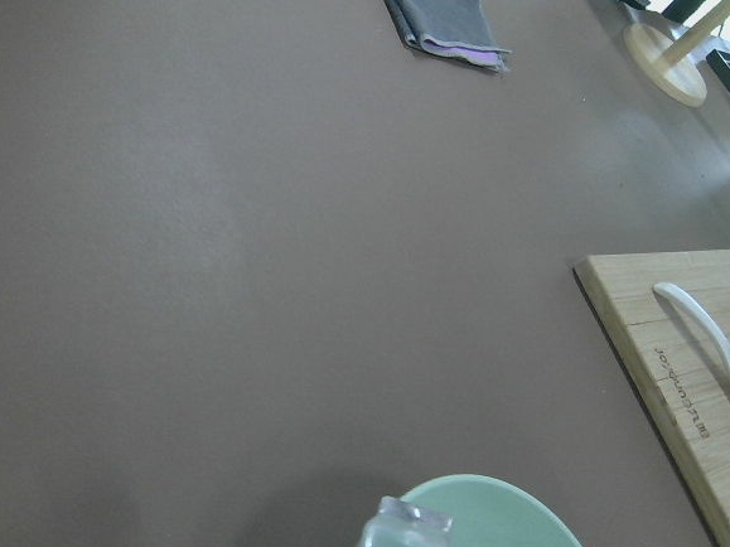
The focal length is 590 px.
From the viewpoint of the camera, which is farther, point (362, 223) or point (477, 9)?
point (477, 9)

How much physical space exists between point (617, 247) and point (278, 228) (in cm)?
32.6

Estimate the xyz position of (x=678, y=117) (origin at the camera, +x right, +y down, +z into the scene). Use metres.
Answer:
(0.403, -0.200, 0.764)

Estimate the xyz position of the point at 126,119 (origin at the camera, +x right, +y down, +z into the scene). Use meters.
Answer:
(-0.138, -0.089, 0.339)

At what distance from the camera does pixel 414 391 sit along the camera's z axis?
0.336 m

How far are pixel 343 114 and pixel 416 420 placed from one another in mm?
234

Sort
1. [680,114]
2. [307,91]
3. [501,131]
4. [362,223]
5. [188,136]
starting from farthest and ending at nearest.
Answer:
[680,114], [501,131], [307,91], [362,223], [188,136]

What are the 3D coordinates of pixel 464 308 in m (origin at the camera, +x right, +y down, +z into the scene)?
(0.066, 0.023, 0.392)

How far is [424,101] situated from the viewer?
0.498 metres

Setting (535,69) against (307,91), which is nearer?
(307,91)

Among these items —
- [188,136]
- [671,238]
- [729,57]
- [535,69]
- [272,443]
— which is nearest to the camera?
[272,443]

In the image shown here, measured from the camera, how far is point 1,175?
28.5 cm

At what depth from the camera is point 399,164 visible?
438 mm

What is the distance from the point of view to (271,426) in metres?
0.284

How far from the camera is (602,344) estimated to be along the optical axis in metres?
0.441

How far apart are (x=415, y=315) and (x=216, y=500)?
166mm

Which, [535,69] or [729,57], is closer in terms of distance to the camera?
[535,69]

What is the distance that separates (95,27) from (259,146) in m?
0.124

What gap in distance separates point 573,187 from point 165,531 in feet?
1.472

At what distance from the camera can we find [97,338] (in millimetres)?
266

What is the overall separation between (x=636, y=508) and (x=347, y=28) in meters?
0.423

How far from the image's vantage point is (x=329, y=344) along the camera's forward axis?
32.5 centimetres

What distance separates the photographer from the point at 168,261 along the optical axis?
0.997 feet
